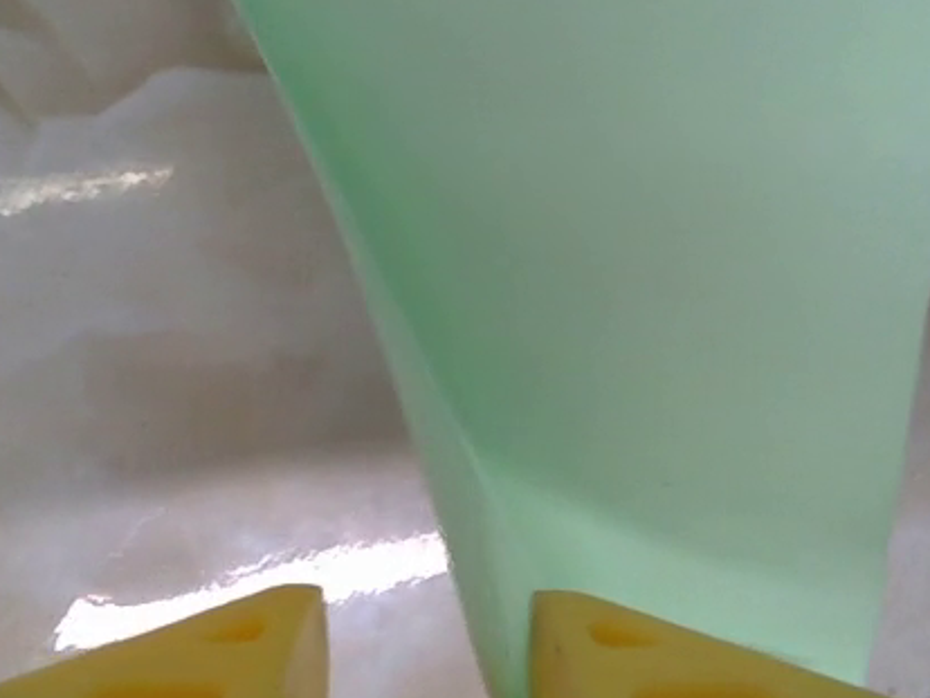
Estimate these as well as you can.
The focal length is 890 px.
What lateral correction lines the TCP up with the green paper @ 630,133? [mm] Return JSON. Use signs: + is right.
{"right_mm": 28}
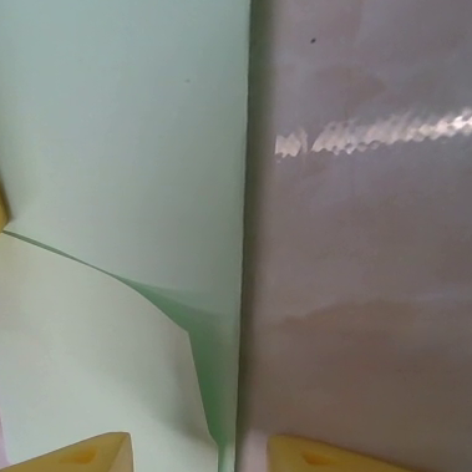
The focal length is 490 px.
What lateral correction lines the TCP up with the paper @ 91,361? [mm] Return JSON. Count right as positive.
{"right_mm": -27}
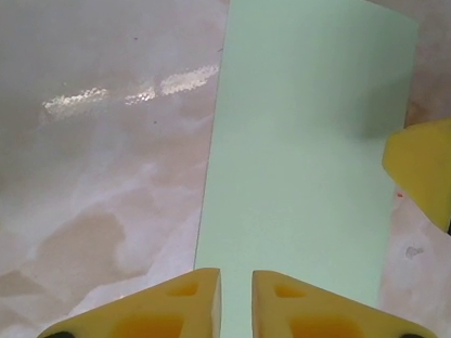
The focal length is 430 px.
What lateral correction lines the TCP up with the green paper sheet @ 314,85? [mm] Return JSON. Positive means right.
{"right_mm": 30}
